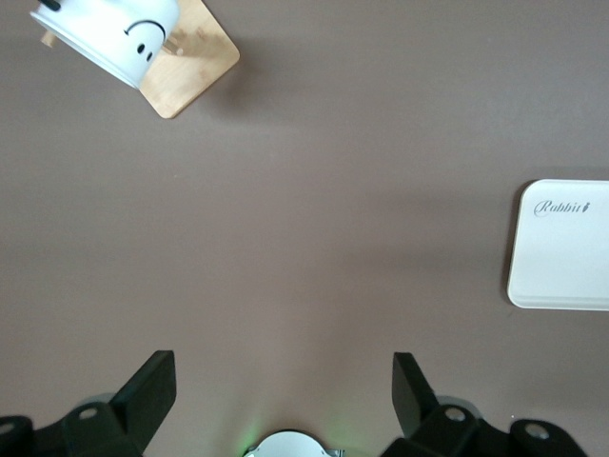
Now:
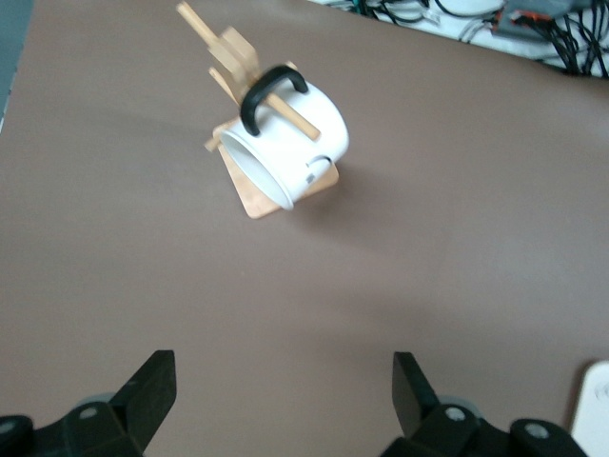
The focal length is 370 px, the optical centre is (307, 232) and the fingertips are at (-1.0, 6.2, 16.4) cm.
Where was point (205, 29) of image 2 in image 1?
out of view
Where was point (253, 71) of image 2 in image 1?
out of view
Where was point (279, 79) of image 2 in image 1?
out of view
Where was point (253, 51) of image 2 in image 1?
out of view
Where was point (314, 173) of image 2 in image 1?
[145, 42]
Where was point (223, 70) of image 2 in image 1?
out of view
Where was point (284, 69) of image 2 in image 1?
out of view
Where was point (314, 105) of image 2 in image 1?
out of view
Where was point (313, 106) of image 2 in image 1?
out of view
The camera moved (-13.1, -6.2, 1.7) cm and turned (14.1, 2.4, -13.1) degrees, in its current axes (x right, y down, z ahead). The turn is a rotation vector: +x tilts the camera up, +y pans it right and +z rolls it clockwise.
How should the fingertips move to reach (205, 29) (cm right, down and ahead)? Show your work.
In image 1: out of view, so can't triangulate
Depth ≈ 28.4 cm
Right of the camera ≈ -8.0 cm
Down from the camera ≈ -15.8 cm
Offset = (right, down, depth) - fingertips = (-8.0, -15.8, 28.4) - (-1.0, 6.2, 16.4) = (-7.0, -22.0, 12.0) cm
Between the fingers? no
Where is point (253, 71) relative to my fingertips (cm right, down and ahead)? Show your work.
In image 1: out of view, so can't triangulate
Depth ≈ 28.3 cm
Right of the camera = (x - centre x) × depth / focal length = (253 - 307) × 28.3 / 370 = -4.1 cm
Down from the camera = (y - centre y) × depth / focal length = (71 - 232) × 28.3 / 370 = -12.3 cm
Offset = (right, down, depth) - fingertips = (-4.1, -12.3, 28.3) - (-1.0, 6.2, 16.4) = (-3.1, -18.5, 11.9) cm
Between the fingers? no
